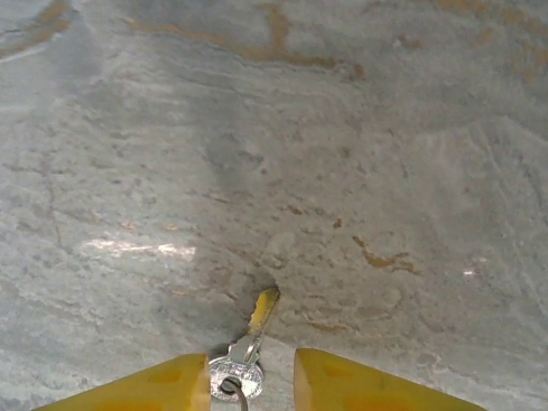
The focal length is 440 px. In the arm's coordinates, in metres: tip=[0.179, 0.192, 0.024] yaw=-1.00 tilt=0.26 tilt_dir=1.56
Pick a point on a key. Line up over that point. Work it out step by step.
Key: pixel (240, 366)
Spot straight below the gripper: (264, 337)
Error right in the image: about -0.006 m
Error up in the image: about -0.009 m
Image right, in the arm's axes = (cos(yaw), sin(yaw)) = (cos(-1.00), sin(-1.00)) = (0.540, -0.841)
Image up, in the arm's axes = (-sin(yaw), cos(yaw)) = (0.841, 0.540)
Move = error right * image right + error up * image up = -0.006 * (0.540, -0.841) + (-0.009) * (0.841, 0.540) = (-0.011, 0.000) m
Goal = tip + move = (0.179, 0.192) + (-0.011, 0.000) = (0.168, 0.192) m
Length of the move = sqrt((-0.011)^2 + 0.000^2) = 0.011 m
Lined up before moving (within 0.02 m)? 0.011 < 0.02, so yes
